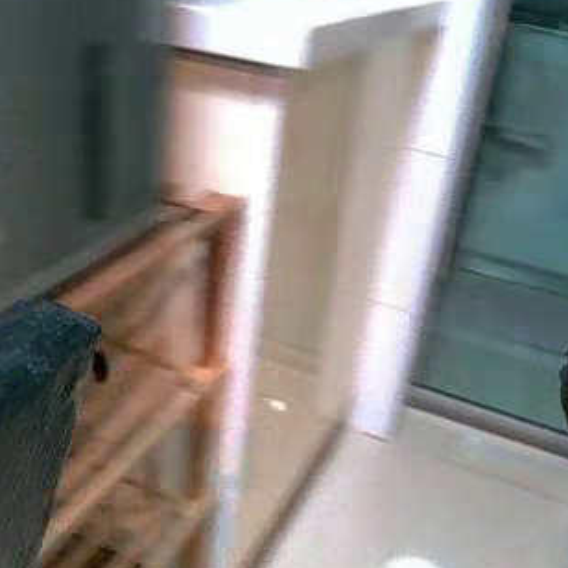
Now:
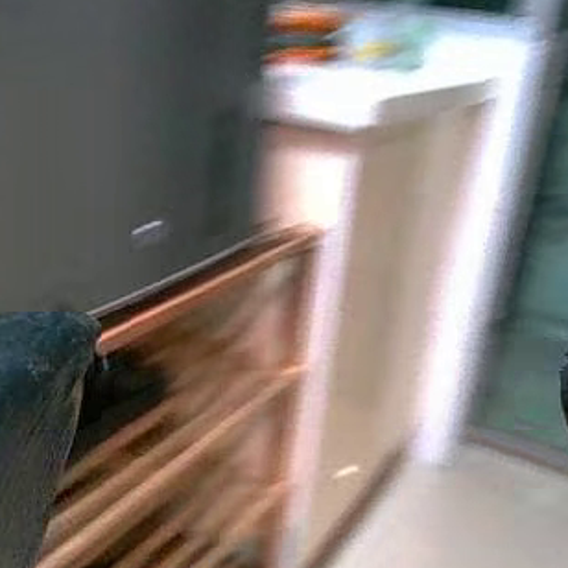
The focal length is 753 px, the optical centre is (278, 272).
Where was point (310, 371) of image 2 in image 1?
[232, 371]
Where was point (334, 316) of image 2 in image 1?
[262, 298]
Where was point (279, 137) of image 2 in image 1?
[188, 70]
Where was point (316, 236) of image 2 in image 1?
[235, 206]
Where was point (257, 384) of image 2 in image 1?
[171, 388]
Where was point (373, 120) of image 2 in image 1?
[304, 53]
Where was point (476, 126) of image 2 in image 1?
[421, 57]
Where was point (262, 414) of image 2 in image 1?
[180, 425]
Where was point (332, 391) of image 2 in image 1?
[262, 384]
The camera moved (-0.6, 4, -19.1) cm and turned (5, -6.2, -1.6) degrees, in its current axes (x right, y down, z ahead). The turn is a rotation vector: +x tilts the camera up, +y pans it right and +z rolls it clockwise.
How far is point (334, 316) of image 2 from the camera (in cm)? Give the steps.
In image 1: (262, 298)
Lens distortion: small
Without the rotation = (262, 298) rotated by (-5, 6.2, 1.6) degrees = (342, 365)
Disparity in y = 365 − 316 = 49 px
Pixels from centre = 365 − 272 = 93 px
Depth = (focal length × move down − pixels from centre × move ahead) ÷ disparity = (753 × 4 − 93 × (-19.1)) ÷ 49 = (3012 − (-1776.3)) ÷ 49 = 4788.3 ÷ 49 = 97.7 cm
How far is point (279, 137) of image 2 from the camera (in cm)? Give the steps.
In image 1: (188, 70)
Lens distortion: small
Without the rotation = (188, 70) rotated by (-5, 6.2, 1.6) degrees = (275, 139)
Disparity in x = 275 − 279 = -4 px, too small to triangulate
Depth ≈ 87.4 cm
